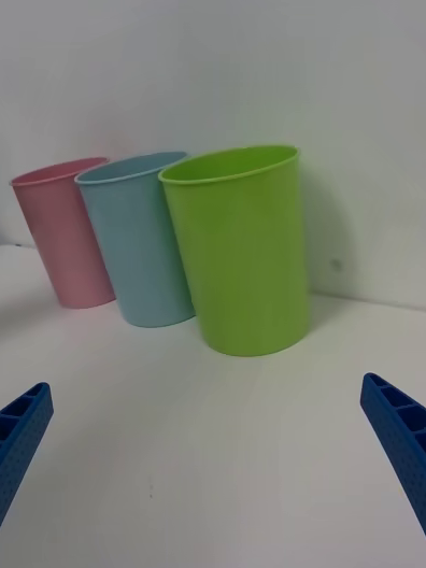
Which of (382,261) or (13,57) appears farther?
(13,57)

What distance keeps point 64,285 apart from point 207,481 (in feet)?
1.450

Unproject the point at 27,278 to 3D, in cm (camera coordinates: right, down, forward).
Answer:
(-39.4, -1.3, 88.8)

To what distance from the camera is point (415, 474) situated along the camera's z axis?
0.366 feet

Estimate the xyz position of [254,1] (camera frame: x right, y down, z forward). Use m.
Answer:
(0.049, -0.331, 0.482)

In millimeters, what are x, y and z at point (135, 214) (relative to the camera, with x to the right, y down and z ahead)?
(-99, -88, 533)

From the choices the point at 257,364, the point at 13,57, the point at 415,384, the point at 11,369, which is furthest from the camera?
the point at 13,57

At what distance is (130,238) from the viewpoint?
21.65 inches

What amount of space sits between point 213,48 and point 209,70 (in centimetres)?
2.8

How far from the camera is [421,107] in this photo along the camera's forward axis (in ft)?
1.435

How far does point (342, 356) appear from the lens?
1.603 feet

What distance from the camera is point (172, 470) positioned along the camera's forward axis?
390mm

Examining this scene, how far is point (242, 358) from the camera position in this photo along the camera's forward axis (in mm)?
521

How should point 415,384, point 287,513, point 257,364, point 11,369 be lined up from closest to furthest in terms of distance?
point 287,513
point 415,384
point 257,364
point 11,369

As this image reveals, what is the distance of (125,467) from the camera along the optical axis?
1.320ft

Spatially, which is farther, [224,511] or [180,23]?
[180,23]

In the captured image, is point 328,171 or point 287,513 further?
point 328,171

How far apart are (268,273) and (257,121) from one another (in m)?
0.219

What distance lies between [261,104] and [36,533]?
1.715ft

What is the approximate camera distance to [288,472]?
1.207ft

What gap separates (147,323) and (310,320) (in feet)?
0.756

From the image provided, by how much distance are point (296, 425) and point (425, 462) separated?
0.318 metres

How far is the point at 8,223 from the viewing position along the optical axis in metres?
1.070
